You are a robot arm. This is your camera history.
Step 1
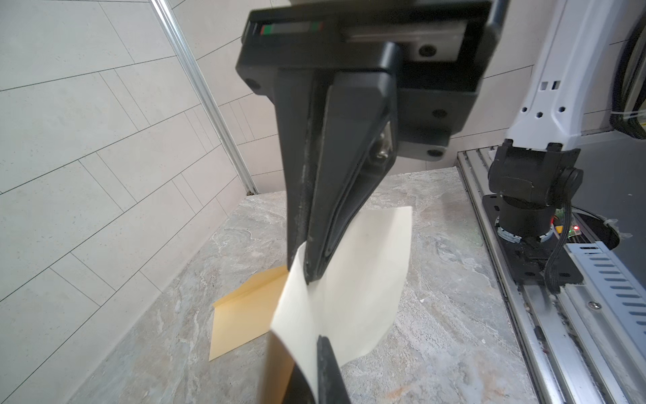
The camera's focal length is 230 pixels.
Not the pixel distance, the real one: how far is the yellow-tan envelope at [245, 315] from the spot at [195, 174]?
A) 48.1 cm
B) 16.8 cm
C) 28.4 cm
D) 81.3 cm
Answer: A) 48.1 cm
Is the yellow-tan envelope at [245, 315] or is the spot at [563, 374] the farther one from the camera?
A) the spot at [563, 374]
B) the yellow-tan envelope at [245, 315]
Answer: B) the yellow-tan envelope at [245, 315]
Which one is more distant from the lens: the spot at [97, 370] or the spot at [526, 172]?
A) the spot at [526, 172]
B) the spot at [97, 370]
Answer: B) the spot at [97, 370]
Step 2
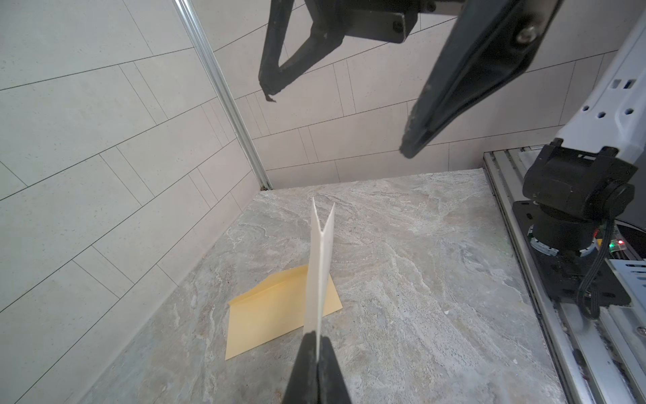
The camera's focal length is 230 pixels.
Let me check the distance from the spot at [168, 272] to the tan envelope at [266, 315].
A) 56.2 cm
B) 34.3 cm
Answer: B) 34.3 cm
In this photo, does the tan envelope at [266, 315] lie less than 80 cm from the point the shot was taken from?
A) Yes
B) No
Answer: A) Yes
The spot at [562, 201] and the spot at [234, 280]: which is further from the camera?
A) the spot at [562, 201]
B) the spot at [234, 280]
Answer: B) the spot at [234, 280]
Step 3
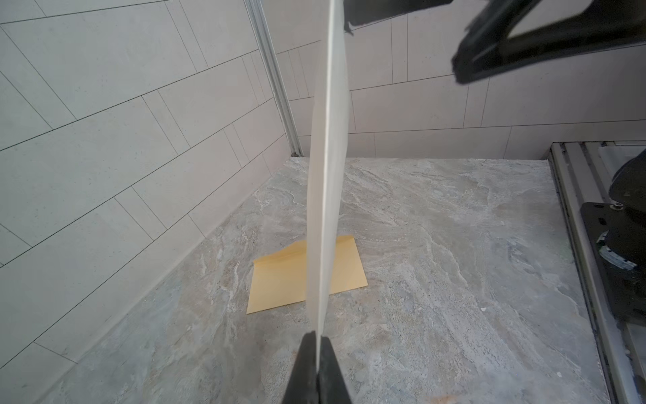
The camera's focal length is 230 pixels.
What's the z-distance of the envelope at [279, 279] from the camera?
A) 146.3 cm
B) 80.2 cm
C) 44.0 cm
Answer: C) 44.0 cm
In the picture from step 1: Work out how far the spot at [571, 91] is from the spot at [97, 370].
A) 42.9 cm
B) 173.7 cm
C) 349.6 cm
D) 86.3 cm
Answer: D) 86.3 cm
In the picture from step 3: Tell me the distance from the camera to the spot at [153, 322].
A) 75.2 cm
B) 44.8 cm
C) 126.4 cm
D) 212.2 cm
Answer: B) 44.8 cm
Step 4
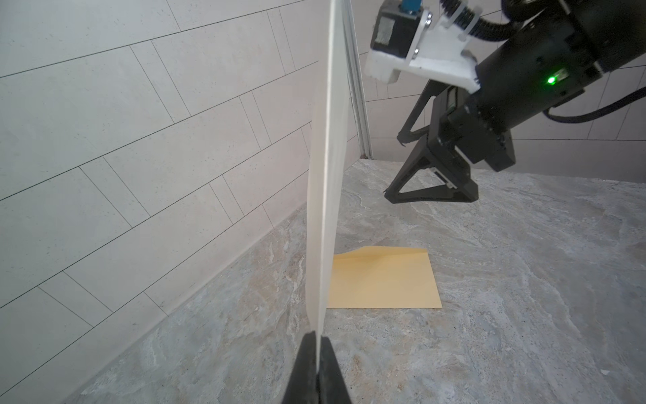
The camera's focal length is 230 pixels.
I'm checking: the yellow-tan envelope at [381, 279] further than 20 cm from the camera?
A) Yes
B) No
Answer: A) Yes
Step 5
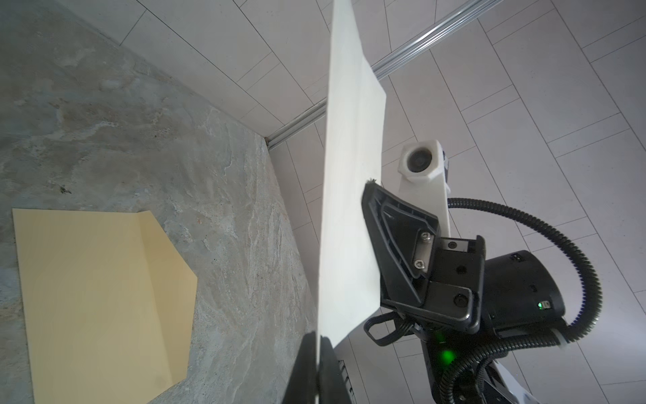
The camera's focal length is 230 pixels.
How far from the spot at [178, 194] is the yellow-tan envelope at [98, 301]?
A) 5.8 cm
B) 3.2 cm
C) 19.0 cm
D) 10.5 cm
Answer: C) 19.0 cm
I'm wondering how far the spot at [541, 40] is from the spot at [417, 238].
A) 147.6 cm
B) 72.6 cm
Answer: B) 72.6 cm
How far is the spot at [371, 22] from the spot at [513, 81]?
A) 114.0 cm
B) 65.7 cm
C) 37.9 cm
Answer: C) 37.9 cm
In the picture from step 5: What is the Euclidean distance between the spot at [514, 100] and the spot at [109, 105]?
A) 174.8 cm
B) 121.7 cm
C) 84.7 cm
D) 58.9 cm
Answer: C) 84.7 cm
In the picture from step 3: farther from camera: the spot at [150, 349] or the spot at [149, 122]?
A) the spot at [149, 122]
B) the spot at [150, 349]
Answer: A) the spot at [149, 122]
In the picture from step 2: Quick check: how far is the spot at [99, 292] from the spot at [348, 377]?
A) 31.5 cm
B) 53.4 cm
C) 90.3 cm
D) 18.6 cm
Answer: B) 53.4 cm
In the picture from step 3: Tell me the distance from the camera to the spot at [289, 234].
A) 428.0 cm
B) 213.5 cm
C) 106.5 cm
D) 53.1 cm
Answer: D) 53.1 cm
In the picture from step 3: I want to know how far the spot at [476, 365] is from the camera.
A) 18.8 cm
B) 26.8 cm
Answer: B) 26.8 cm
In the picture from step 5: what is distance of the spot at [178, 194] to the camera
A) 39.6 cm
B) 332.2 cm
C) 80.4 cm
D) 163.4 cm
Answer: A) 39.6 cm
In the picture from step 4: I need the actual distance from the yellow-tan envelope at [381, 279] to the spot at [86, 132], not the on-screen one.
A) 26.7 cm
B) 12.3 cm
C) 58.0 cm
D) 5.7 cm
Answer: C) 58.0 cm
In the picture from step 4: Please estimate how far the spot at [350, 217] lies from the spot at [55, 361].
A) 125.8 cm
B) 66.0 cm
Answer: B) 66.0 cm
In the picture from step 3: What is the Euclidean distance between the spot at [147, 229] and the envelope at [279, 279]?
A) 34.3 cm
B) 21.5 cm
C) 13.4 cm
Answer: A) 34.3 cm
